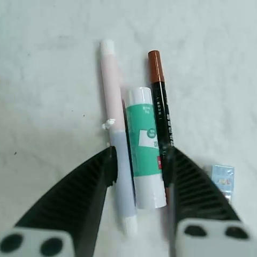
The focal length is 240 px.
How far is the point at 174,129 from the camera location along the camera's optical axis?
0.18 metres

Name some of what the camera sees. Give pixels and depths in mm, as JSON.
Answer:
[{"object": "white glue stick", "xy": [144, 144], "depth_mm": 166}, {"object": "pale pink pen", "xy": [111, 102], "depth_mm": 182}, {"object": "brown marker", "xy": [158, 96], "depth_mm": 179}, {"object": "small bluish eraser", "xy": [222, 181], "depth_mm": 164}]

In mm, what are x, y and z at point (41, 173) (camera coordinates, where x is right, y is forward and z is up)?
(-63, 179, -33)

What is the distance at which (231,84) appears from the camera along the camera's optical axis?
18.9cm

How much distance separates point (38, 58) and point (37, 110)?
0.138 feet

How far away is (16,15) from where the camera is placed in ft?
0.66

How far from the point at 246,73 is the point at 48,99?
0.16 meters

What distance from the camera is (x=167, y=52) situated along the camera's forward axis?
0.19 m

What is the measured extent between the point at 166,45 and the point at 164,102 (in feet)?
0.17

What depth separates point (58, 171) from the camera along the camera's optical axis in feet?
0.59

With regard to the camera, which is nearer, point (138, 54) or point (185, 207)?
point (185, 207)

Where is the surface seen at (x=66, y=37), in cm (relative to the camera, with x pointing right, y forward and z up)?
(-5.0, 19.7, 7.3)

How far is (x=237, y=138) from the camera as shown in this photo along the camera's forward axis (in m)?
0.18

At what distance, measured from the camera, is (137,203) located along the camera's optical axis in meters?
0.17

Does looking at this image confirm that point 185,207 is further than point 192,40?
No

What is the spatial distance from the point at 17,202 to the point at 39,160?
0.03 m

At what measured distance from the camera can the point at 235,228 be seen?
3.08 inches
